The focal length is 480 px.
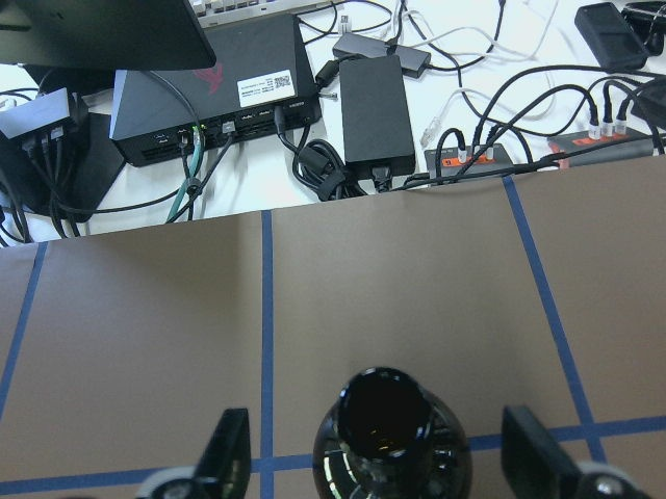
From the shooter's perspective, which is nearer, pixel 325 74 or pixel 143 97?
pixel 143 97

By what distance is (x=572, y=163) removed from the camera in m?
0.533

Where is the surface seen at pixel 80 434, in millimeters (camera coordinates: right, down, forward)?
(-211, 153, 395)

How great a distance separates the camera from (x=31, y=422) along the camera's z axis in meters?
0.405

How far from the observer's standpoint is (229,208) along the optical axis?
0.592m

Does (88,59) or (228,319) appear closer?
(228,319)

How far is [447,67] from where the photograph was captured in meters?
0.676

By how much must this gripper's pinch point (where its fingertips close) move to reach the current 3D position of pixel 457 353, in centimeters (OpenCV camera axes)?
(8.5, 2.7, 23.0)

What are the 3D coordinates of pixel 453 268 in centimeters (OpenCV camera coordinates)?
(10.3, 1.8, 43.0)

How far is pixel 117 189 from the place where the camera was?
629mm

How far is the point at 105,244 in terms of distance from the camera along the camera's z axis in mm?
491

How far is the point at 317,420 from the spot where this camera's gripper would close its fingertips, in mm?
232

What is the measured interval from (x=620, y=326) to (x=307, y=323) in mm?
256

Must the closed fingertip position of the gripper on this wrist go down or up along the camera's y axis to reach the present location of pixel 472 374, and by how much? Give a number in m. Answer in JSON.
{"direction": "down", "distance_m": 0.042}

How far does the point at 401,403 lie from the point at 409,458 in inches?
0.57

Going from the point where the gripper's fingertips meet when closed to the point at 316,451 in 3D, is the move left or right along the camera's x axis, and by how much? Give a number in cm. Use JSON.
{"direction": "left", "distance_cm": 2.1}

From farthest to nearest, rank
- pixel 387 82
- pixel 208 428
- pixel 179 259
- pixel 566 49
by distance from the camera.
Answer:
pixel 566 49
pixel 387 82
pixel 179 259
pixel 208 428

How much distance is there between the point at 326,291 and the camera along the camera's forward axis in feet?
1.425

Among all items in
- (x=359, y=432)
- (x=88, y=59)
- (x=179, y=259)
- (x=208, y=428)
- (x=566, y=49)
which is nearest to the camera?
(x=359, y=432)

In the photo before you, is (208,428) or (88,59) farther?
(88,59)

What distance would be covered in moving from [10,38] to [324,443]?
0.567m

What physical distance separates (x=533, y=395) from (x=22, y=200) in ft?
2.005

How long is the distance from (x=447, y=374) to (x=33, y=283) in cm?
40.8

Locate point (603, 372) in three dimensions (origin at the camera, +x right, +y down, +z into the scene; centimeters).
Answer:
(20.4, 9.6, 36.9)

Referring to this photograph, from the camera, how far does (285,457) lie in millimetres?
366

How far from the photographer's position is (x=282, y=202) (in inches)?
23.10

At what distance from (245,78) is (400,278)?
36.0 cm
